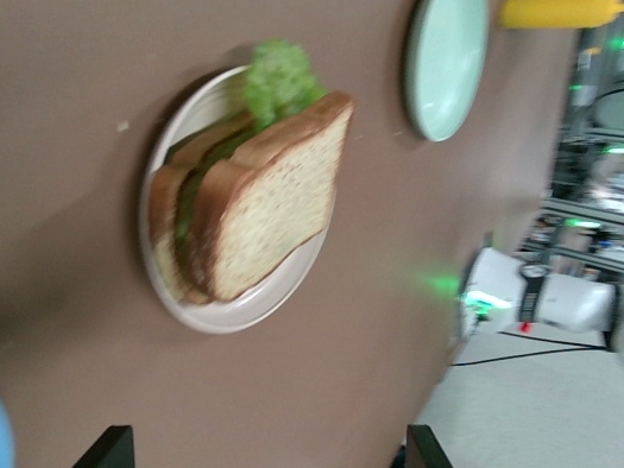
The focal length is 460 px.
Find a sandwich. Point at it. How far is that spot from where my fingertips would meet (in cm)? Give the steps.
Where the fingertips would meet: at (272, 434), depth ≈ 16.4 cm
Sandwich: at (243, 190), depth ≈ 24.6 cm
Ahead = object depth - fingertip depth = 24.6 - 16.4 = 8.2 cm
Right of the fingertips ≈ -2.1 cm
Down from the fingertips ≈ -9.9 cm
Straight-line distance = √(ahead² + right² + down²) = √(8.2² + (-2.1)² + (-9.9)²) = 13.0 cm
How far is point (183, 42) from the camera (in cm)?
29.0
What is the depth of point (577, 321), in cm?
90.5
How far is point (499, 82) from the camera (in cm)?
82.6
